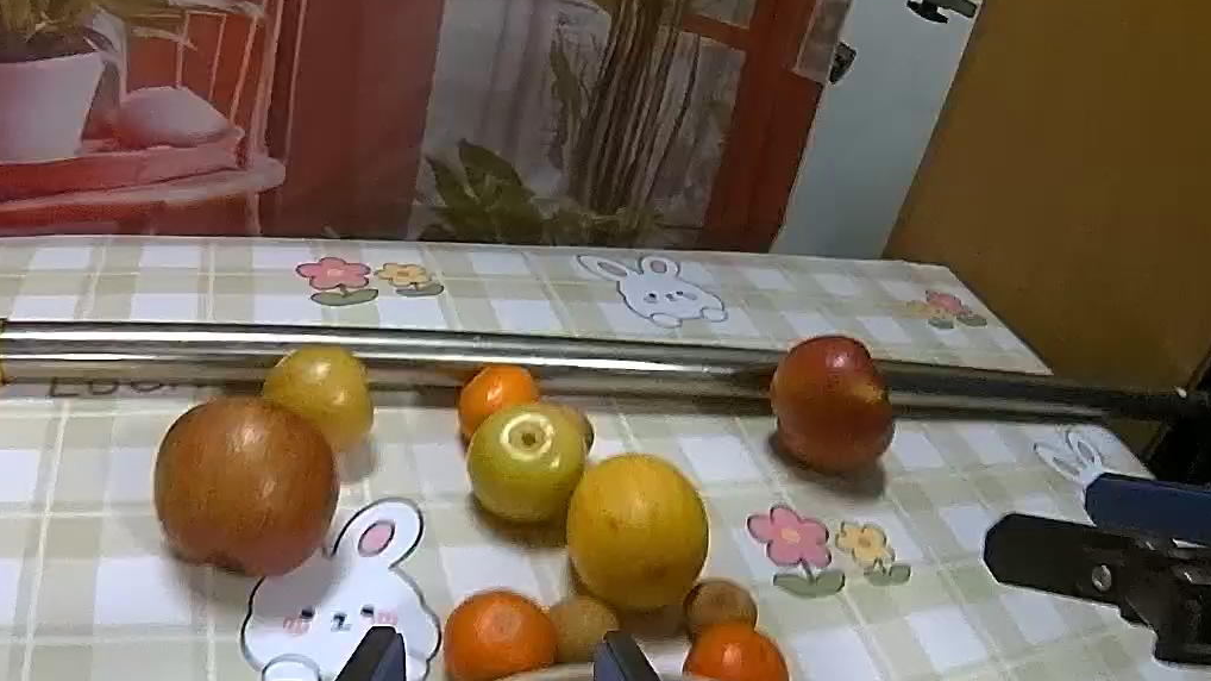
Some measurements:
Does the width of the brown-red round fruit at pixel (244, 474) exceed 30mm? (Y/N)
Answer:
Y
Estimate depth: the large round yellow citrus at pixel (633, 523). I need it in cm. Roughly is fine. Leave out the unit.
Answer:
31
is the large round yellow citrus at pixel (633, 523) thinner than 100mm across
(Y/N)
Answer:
Y
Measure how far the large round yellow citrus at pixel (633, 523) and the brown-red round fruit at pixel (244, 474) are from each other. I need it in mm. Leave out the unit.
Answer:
134
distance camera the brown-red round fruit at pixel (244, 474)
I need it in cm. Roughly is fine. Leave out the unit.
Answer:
29
